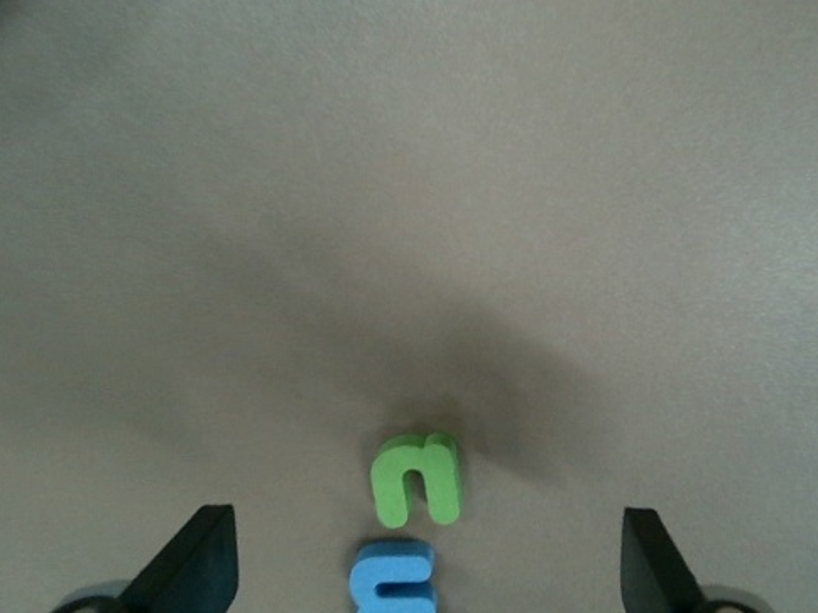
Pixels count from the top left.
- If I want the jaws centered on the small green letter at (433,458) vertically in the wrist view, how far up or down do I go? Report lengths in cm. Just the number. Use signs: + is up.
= 1.8
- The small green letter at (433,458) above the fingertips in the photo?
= yes
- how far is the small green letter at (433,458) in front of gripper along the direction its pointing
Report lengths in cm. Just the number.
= 1.2
